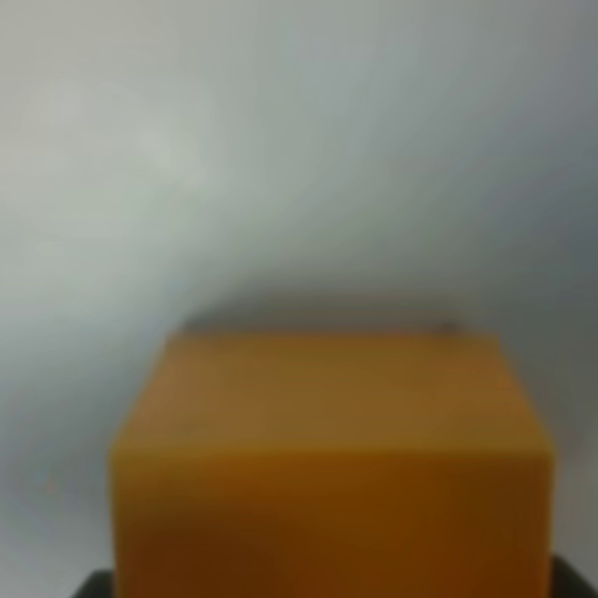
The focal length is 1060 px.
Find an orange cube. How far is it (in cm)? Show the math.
Position in the image: (329, 525)
Opposite edges: (113, 551), (548, 551)
Apparent span = 548 − 113 = 435 px
True span ≈ 4.3 cm
Depth = focal length × true span / apparent span = 1060 × 4.3 / 435 = 10.5 cm
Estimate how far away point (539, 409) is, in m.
0.130
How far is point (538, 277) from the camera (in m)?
0.124
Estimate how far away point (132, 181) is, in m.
0.125
